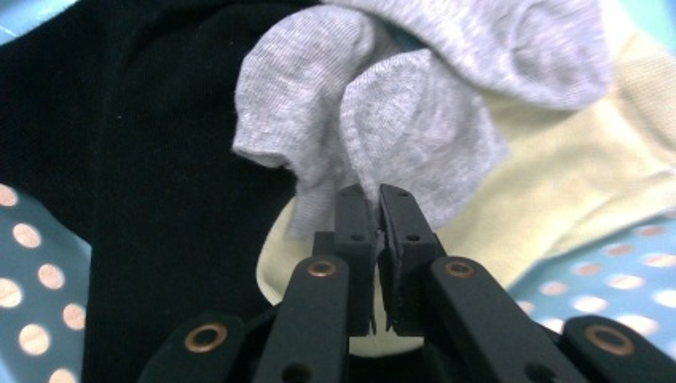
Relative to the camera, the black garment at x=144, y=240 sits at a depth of 0.119 m.
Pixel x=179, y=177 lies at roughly 0.121 m from the camera.
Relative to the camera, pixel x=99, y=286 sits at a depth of 0.116 m.
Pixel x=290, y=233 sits 0.125 m from the camera.
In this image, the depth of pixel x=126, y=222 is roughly 0.118 m.
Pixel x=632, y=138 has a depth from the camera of 0.130 m.
